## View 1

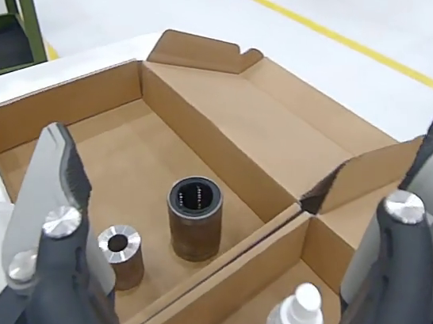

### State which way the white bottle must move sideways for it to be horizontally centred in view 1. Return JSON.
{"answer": "left"}

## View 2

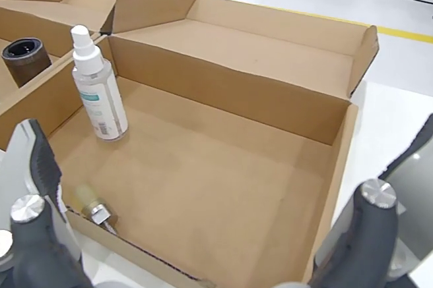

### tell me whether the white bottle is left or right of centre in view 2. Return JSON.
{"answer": "left"}

